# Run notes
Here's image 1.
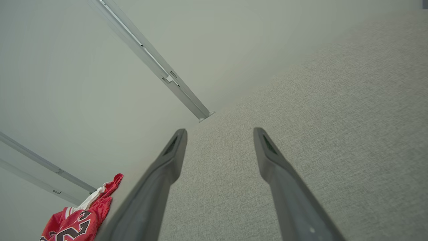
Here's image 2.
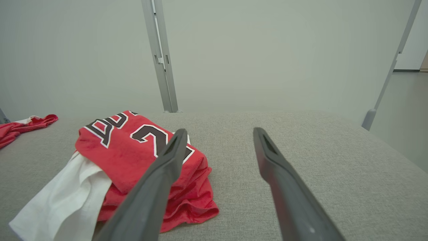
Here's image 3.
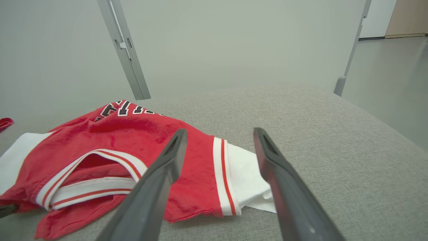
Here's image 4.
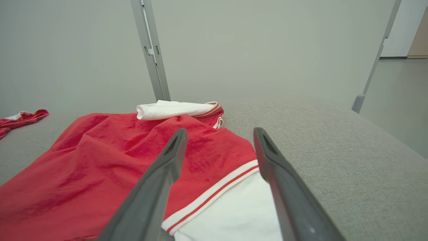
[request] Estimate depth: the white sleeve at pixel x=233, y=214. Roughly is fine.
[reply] 194 mm
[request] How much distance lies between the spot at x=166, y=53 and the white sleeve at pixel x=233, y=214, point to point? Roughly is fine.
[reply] 694 mm
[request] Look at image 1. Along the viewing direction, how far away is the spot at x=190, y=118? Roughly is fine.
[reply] 842 mm
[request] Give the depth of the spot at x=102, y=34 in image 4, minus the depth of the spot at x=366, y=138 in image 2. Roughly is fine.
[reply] 317 mm
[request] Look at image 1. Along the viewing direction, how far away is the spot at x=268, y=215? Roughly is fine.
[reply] 189 mm
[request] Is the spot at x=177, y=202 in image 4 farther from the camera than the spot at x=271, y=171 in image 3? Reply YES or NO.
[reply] YES
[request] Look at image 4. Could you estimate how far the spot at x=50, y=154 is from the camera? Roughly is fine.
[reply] 254 mm
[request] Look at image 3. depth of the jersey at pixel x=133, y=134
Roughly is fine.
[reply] 232 mm
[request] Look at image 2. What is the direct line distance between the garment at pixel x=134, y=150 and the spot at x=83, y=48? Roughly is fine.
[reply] 797 mm
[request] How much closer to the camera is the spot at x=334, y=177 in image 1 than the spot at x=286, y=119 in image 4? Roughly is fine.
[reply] 195 mm
